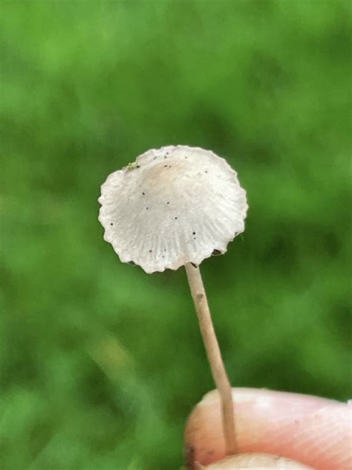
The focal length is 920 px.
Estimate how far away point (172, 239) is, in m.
0.114
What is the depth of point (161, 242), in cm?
11.5
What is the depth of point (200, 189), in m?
0.117
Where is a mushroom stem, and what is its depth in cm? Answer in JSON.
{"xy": [213, 355], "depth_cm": 12.9}
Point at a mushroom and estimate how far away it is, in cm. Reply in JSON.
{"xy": [178, 230], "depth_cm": 11.5}
